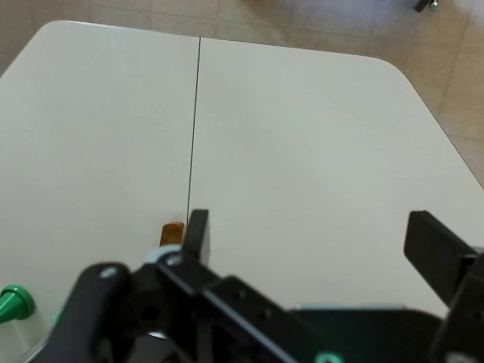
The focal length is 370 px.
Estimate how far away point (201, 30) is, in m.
1.135
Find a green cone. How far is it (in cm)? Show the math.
Pixel: (15, 305)
Edge pixels: (3, 289), (10, 320)
Size in the image = √((10 − 3)² + (320 − 289)²) = 32 px
True size ≈ 6.1 cm
Distance = focal length × true size ÷ size in the image = 370 × 6.1 ÷ 32 = 70.5 cm
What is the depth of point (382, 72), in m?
0.408
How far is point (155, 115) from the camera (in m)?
0.499
